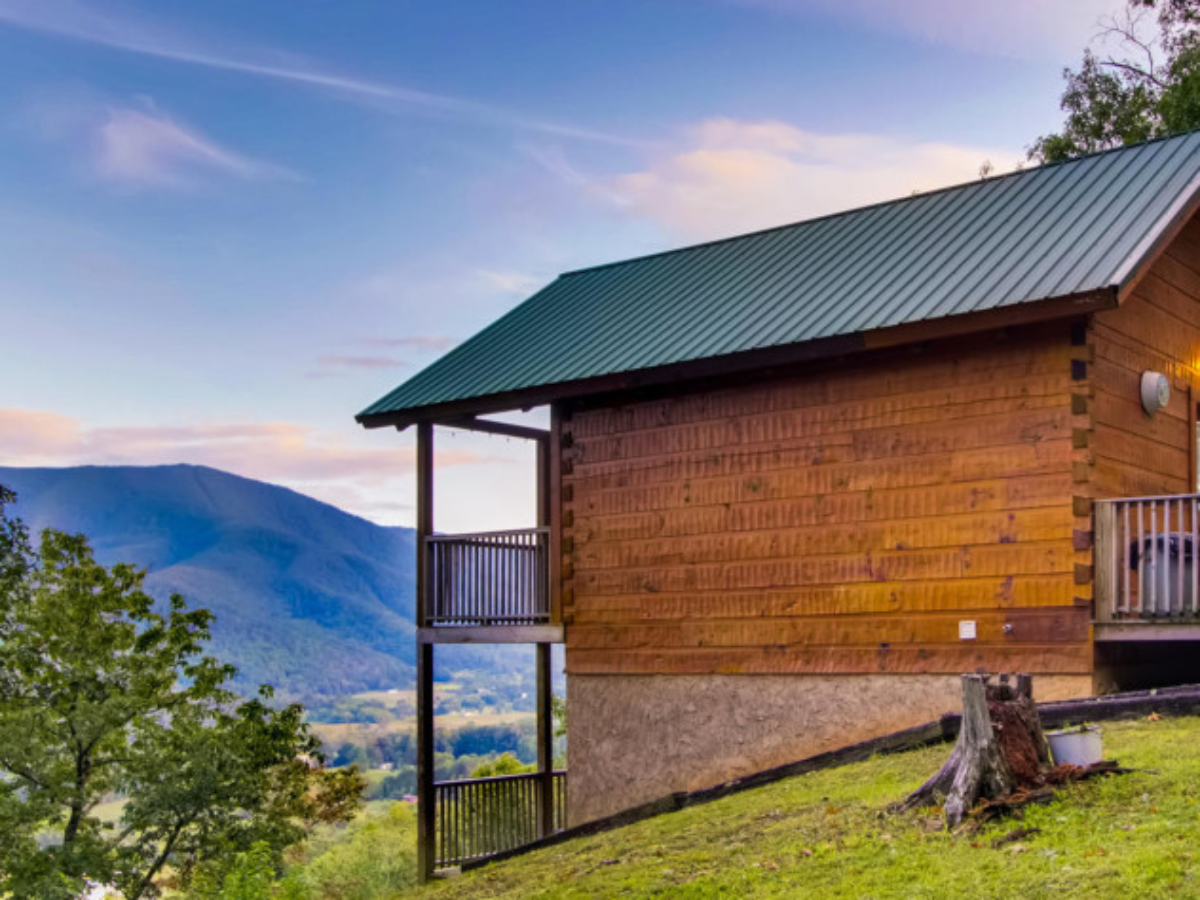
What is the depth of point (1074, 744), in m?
8.367
